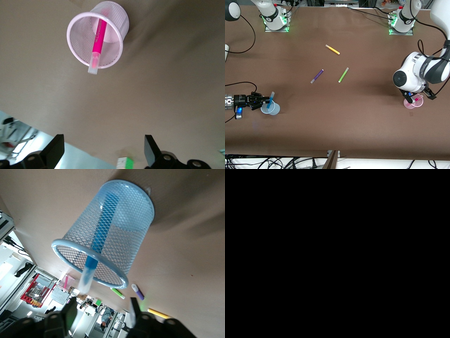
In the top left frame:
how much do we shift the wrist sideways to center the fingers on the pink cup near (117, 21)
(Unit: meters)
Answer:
right by 0.017
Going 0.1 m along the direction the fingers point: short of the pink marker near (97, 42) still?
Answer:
No
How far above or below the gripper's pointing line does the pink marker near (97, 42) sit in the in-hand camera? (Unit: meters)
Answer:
up by 0.125
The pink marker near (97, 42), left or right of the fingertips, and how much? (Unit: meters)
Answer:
left by 0.014
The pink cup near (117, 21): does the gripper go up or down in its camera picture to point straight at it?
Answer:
up
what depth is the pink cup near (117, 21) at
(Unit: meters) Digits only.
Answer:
0.197
